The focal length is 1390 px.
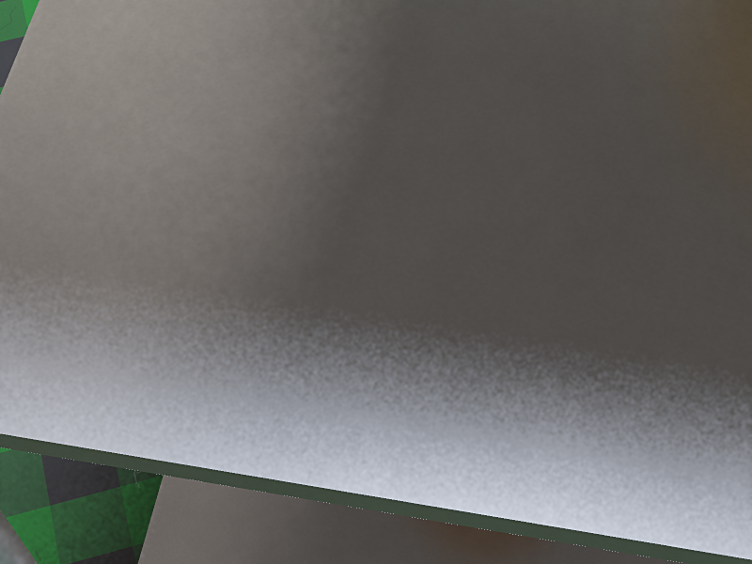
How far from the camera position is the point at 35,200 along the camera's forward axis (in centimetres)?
23.8

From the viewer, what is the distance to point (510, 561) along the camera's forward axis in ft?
1.278

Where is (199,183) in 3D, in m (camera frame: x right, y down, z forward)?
(-0.030, -0.017, 0.239)

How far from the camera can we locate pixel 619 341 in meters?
0.221

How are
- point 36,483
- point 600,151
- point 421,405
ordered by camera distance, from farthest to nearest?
point 36,483 → point 600,151 → point 421,405

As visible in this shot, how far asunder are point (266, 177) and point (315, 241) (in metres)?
0.016

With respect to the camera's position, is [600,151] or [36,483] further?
[36,483]

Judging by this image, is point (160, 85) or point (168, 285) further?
point (160, 85)

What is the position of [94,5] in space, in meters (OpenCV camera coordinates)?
(-0.053, -0.052, 0.261)

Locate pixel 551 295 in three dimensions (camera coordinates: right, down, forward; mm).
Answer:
(28, 2, 226)

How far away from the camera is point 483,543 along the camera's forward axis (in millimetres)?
393

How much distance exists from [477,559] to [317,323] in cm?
18.4

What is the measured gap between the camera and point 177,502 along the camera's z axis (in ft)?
1.317

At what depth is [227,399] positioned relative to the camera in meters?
0.218

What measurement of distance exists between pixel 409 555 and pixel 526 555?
0.108 feet

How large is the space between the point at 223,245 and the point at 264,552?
0.592 feet

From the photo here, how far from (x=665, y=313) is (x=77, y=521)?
0.235 metres

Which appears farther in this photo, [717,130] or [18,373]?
[717,130]

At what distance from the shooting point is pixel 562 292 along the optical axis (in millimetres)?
226

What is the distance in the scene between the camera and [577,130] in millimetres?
243

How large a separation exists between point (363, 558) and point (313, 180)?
180 mm

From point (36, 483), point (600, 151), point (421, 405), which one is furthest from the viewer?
point (36, 483)

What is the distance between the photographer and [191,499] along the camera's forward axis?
402 mm
